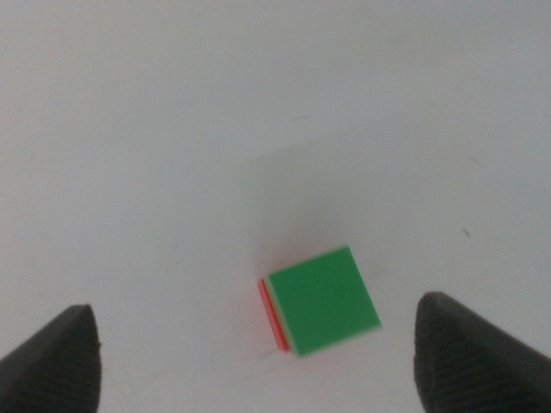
the green cube located at <321, 301> z-depth: 275 millimetres
3D dist the surface at <70, 391> to the green cube located at <321, 301>: 188 millimetres
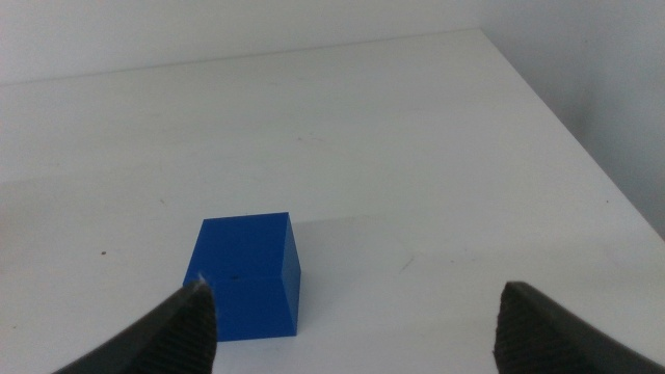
the blue cube located at <244, 275> z-depth: 242 millimetres
3D dist the blue cube located at <244, 275> to the surface at <148, 355>: 164 millimetres
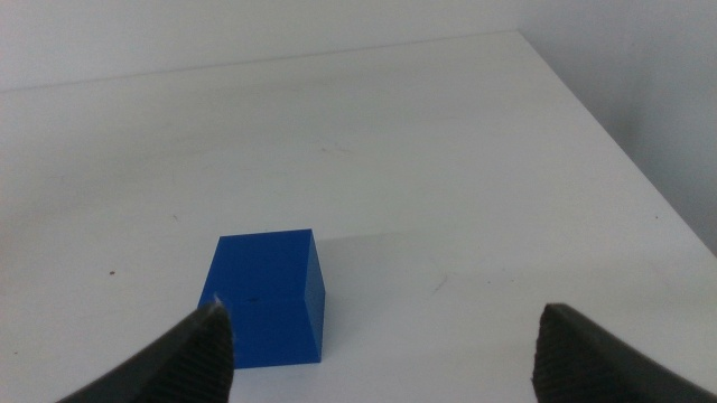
the blue cube located at <266, 297> z-depth: 242 millimetres
3D dist the surface at <418, 302> to the blue cube located at <266, 297>: 97 millimetres
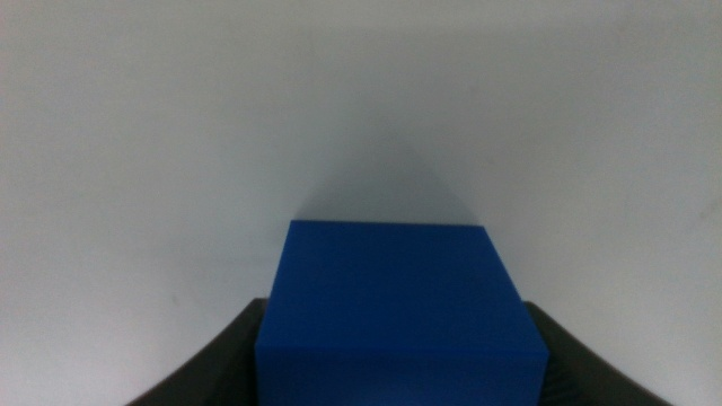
the surface at <512, 128> z-depth: 136 millimetres
3D dist the surface at <637, 358> to the surface at <512, 128>: 92 millimetres
